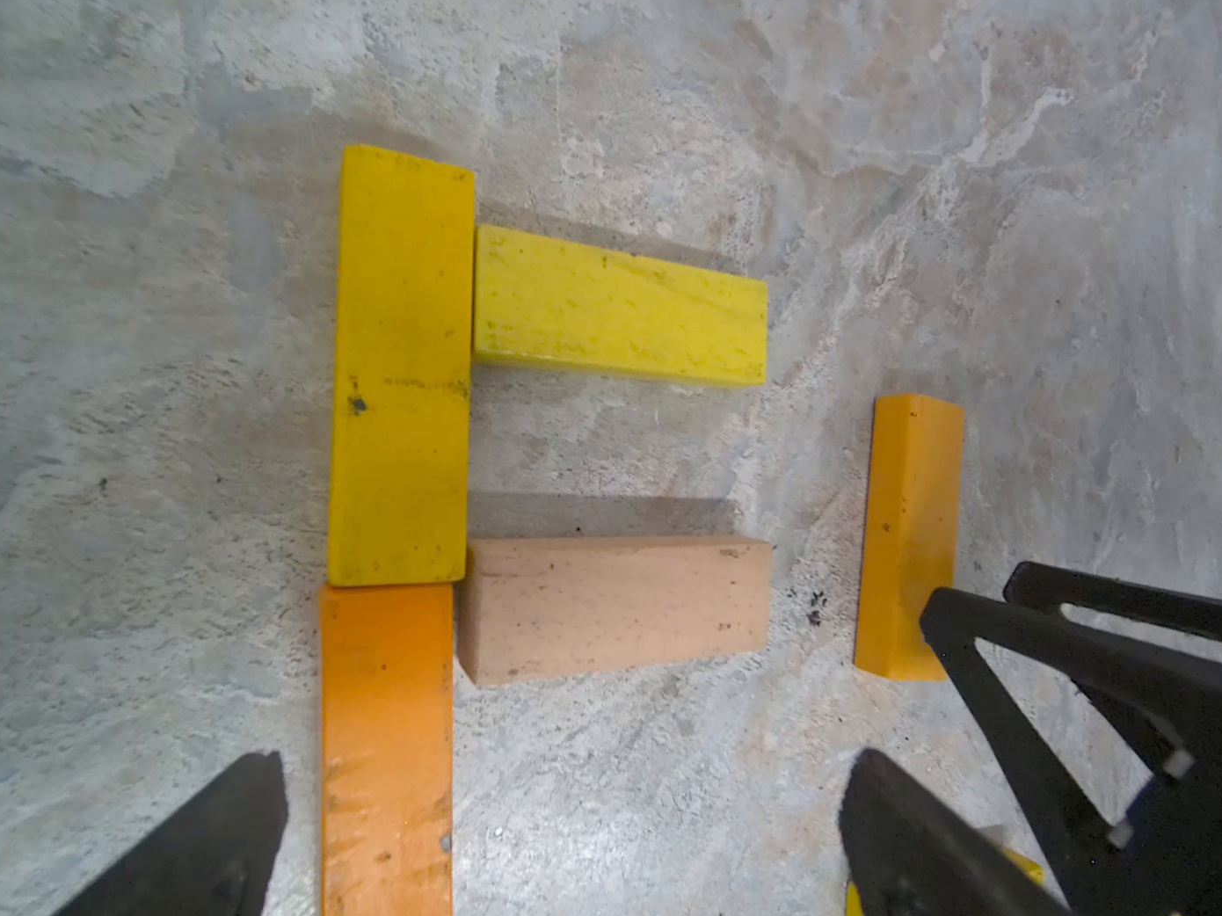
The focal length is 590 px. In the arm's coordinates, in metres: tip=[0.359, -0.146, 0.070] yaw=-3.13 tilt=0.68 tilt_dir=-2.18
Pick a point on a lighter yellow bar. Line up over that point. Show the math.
Lighter yellow bar: at (620, 308)
Where the gripper would land: (481, 687)
Error right in the picture ~ 0.034 m
Error up in the picture ~ 0.085 m
Picture right, in the arm's axes = (cos(yaw), sin(yaw)) = (cos(-3.13), sin(-3.13)) = (-1.000, -0.012)
Picture up, in the arm's axes = (-sin(yaw), cos(yaw)) = (0.012, -1.000)
Move = error right * picture right + error up * picture up = 0.034 * (-1.000, -0.012) + 0.085 * (0.012, -1.000) = (-0.033, -0.085) m
New position = tip + move = (0.359, -0.146) + (-0.033, -0.085) = (0.326, -0.231) m
Length of the move = sqrt((-0.033)**2 + (-0.085)**2) = 0.091 m
Lined up before the move (within 0.02 m)? 0.091 >= 0.02, so no
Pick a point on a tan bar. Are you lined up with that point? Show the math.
Tan bar: at (615, 609)
Where the gripper would land: (481, 687)
Error right in the picture ~ 0.033 m
Error up in the picture ~ 0.014 m
Picture right, in the arm's axes = (cos(yaw), sin(yaw)) = (cos(-3.13), sin(-3.13)) = (-1.000, -0.012)
Picture up, in the arm's axes = (-sin(yaw), cos(yaw)) = (0.012, -1.000)
Move = error right * picture right + error up * picture up = 0.033 * (-1.000, -0.012) + 0.014 * (0.012, -1.000) = (-0.033, -0.014) m
New position = tip + move = (0.359, -0.146) + (-0.033, -0.014) = (0.326, -0.160) m
Length of the move = sqrt((-0.033)**2 + (-0.014)**2) = 0.036 m
Lined up (within 0.02 m)? 0.036 >= 0.02, so no
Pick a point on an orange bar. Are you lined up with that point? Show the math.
Orange bar: at (387, 760)
Where the gripper would land: (481, 687)
Error right in the picture ~ -0.020 m
Error up in the picture ~ -0.013 m
Picture right, in the arm's axes = (cos(yaw), sin(yaw)) = (cos(-3.13), sin(-3.13)) = (-1.000, -0.012)
Picture up, in the arm's axes = (-sin(yaw), cos(yaw)) = (0.012, -1.000)
Move = error right * picture right + error up * picture up = -0.020 * (-1.000, -0.012) + (-0.013) * (0.012, -1.000) = (0.020, 0.013) m
New position = tip + move = (0.359, -0.146) + (0.020, 0.013) = (0.379, -0.133) m
Length of the move = sqrt(0.020**2 + 0.013**2) = 0.024 m
Lined up (within 0.02 m)? 0.024 >= 0.02, so no
